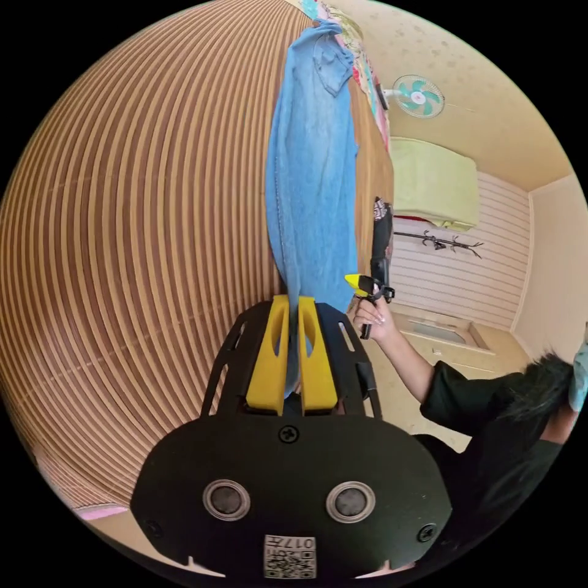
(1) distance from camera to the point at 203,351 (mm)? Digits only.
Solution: 138
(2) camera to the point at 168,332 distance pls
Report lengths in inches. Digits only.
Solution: 4.3
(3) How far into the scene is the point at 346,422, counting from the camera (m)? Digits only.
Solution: 0.048
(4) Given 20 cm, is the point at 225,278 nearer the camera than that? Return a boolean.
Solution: true
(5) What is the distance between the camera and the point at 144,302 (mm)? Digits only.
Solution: 91
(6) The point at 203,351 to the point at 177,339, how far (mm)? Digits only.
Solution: 29
